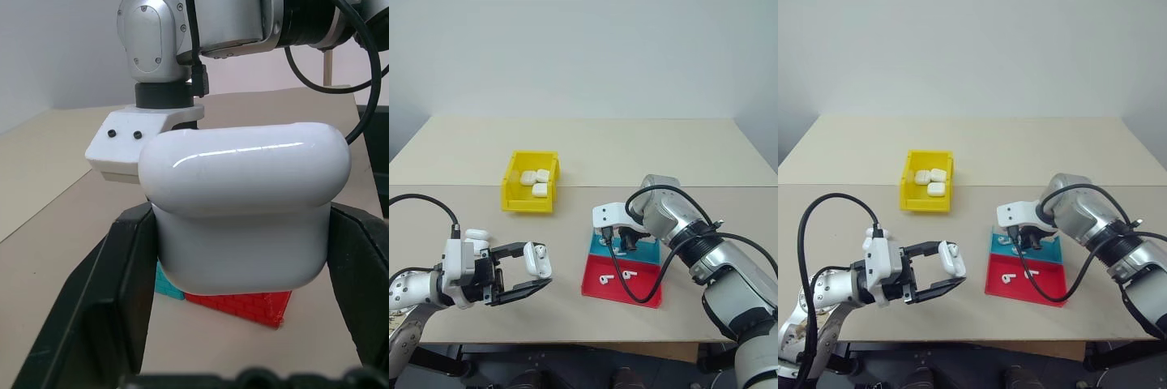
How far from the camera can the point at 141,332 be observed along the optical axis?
75 millimetres

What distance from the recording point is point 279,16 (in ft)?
0.729

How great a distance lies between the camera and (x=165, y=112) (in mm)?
235

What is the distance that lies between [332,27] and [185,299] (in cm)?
23.8

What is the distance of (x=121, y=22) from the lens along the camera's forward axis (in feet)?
0.786

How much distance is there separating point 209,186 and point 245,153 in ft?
0.037

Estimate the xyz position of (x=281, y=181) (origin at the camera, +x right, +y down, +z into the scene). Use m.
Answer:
(0.020, -0.003, 0.072)

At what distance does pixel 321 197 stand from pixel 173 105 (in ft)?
0.631

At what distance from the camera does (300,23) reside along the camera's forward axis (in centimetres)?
23.2

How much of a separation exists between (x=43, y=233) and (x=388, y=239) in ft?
1.168

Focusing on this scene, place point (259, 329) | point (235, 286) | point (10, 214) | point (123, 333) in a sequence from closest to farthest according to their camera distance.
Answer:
point (123, 333), point (235, 286), point (259, 329), point (10, 214)

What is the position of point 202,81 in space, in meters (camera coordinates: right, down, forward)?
(0.006, -0.087, 0.245)

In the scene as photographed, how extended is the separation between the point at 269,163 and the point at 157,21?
196mm

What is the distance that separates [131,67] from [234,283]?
8.10 inches

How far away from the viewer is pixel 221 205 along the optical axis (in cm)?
7.6

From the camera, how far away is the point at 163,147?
0.077 metres

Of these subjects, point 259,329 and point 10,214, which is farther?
point 10,214

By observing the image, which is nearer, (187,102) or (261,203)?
(261,203)

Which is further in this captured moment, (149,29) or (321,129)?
(149,29)

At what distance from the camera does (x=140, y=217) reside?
85 mm

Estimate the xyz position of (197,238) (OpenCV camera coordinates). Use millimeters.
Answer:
(1, 12, 88)

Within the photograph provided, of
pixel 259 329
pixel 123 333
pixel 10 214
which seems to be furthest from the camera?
pixel 10 214

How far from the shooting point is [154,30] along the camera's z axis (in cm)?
22.7
